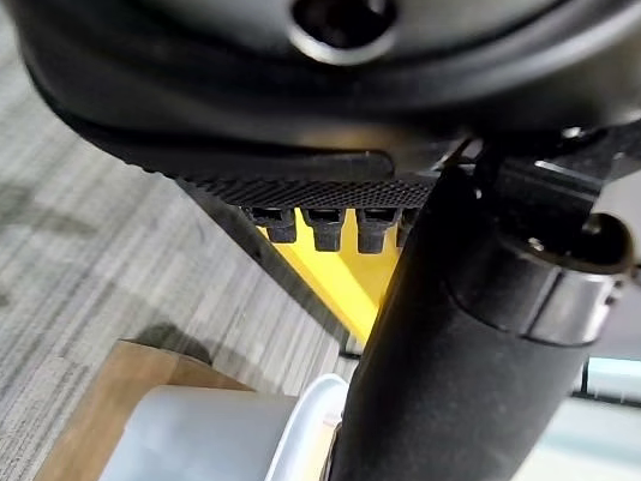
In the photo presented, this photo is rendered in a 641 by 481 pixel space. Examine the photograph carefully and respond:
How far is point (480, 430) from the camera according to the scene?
0.060 meters

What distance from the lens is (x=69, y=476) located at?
50.6 cm

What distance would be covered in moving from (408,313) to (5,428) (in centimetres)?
71.8

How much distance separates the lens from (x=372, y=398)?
70mm

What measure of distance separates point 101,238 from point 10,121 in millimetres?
200

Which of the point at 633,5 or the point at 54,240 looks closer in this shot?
the point at 633,5

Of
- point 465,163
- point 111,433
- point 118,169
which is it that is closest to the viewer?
point 465,163

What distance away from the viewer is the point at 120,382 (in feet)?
1.808

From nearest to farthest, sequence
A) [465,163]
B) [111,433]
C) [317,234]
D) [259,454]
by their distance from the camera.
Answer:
[465,163] → [317,234] → [259,454] → [111,433]

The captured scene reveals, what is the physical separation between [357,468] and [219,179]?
6.7 centimetres

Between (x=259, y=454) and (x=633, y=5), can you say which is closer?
(x=633, y=5)

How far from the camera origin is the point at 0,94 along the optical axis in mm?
576

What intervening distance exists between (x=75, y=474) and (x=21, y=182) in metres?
0.421

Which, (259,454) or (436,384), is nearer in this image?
(436,384)

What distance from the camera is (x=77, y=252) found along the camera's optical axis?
0.641 m

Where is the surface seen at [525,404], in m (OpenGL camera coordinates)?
(0.034, -0.028, -0.056)

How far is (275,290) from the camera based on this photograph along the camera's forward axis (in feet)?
3.435

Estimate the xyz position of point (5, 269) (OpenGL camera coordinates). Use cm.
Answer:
(-44.5, -4.3, -56.4)

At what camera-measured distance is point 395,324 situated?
0.066 meters

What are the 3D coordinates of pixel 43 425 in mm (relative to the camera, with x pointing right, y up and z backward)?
(-423, -285, -583)

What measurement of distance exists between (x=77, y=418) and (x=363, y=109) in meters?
0.691

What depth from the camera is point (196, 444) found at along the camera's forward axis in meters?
0.389

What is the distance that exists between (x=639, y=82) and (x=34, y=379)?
29.44 inches
